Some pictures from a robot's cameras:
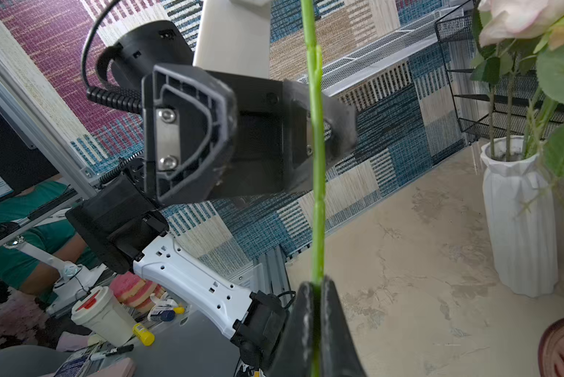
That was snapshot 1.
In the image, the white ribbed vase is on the right.
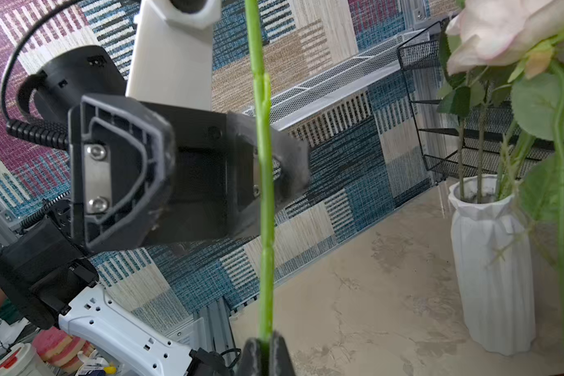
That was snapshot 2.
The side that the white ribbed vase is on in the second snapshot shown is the right.
